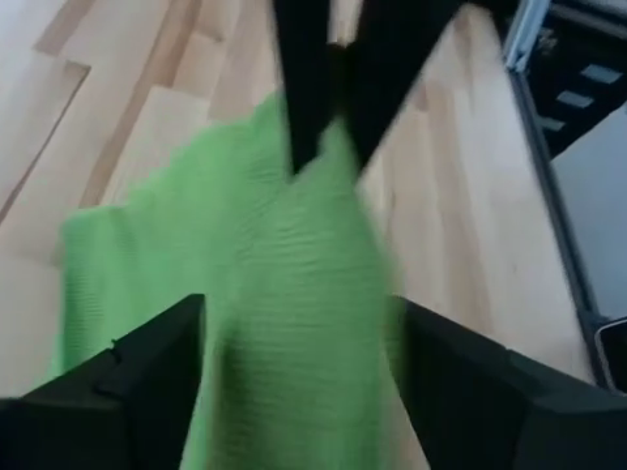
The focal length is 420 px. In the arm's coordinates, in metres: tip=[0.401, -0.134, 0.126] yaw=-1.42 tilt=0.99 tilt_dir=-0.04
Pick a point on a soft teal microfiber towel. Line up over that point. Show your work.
Soft teal microfiber towel: at (301, 252)
Going straight down, the gripper lands at: (296, 312)
Error right in the picture ~ -0.008 m
Error up in the picture ~ 0.003 m
Picture right, in the arm's axes = (cos(yaw), sin(yaw)) = (cos(-1.42), sin(-1.42)) = (0.150, -0.989)
Picture up, in the arm's axes = (-sin(yaw), cos(yaw)) = (0.989, 0.150)
Move = error right * picture right + error up * picture up = -0.008 * (0.150, -0.989) + 0.003 * (0.989, 0.150) = (0.002, 0.008) m
New position = tip + move = (0.401, -0.134) + (0.002, 0.008) = (0.403, -0.126) m
Length of the move = sqrt(0.002**2 + 0.008**2) = 0.008 m
Lined up before the move (within 0.02 m)? 0.008 < 0.02, so yes
